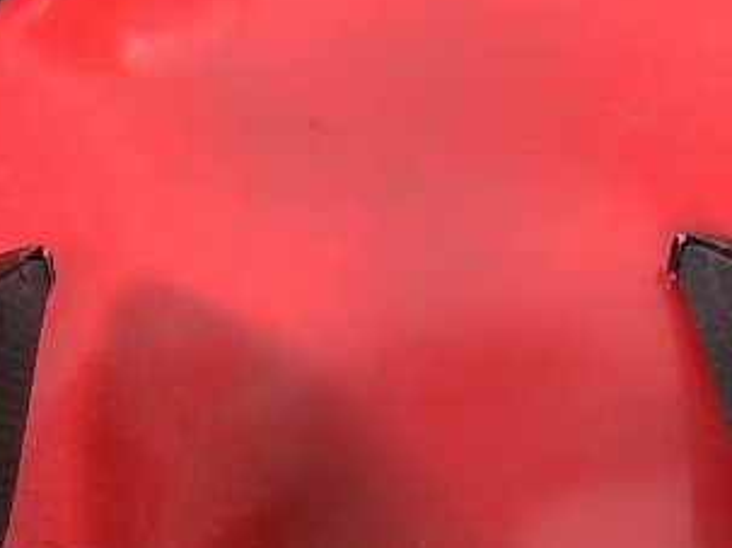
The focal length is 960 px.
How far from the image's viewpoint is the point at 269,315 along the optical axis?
0.113 meters

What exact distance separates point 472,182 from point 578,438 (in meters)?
0.032

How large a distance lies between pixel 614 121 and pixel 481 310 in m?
0.029

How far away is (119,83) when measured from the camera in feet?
0.422

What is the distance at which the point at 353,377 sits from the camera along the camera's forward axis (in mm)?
109

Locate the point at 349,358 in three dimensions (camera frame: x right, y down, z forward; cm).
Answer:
(-0.2, 0.9, 11.0)

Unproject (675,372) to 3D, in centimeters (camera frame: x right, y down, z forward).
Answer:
(3.2, 1.0, 10.5)

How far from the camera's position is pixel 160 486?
0.106 m

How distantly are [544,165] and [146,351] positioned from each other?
52mm

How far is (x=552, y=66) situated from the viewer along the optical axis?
0.120 metres

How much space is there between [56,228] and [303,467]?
0.045 metres

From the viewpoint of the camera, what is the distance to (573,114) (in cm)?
11.8

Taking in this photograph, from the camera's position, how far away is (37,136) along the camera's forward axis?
0.126 metres

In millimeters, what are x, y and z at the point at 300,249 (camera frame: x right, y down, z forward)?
(-8, -3, 116)

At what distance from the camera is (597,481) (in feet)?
0.334

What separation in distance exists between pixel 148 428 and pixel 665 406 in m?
0.056

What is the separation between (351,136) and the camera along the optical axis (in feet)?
0.397

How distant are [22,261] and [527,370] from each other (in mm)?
55
